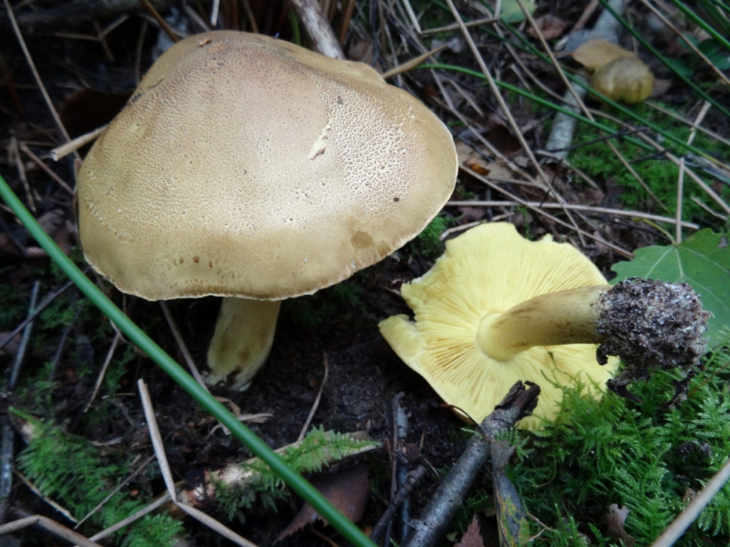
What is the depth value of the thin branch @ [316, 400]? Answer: 0.174 metres
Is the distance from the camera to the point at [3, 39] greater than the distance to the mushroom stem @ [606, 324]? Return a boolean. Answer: true
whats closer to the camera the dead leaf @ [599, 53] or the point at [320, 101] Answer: the point at [320, 101]
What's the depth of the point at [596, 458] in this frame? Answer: 0.136 metres
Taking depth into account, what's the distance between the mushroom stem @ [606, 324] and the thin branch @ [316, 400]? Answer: 0.086 metres
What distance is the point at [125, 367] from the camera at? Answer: 0.174 metres
